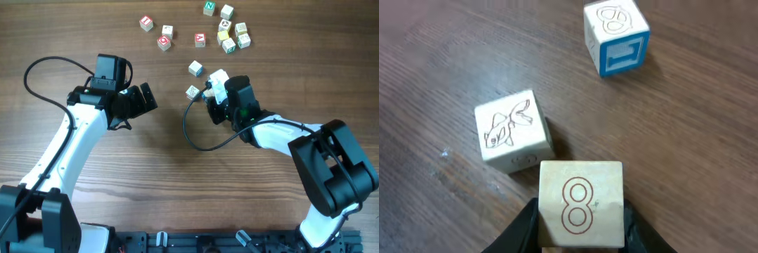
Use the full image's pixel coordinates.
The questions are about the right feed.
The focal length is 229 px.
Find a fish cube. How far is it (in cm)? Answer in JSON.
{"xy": [512, 130], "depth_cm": 10.6}
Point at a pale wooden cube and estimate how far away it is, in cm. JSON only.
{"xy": [582, 204], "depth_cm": 8.0}
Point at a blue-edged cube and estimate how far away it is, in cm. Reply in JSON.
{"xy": [617, 36], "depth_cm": 12.2}
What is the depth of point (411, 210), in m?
0.123
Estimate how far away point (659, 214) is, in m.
0.115
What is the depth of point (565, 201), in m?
0.080
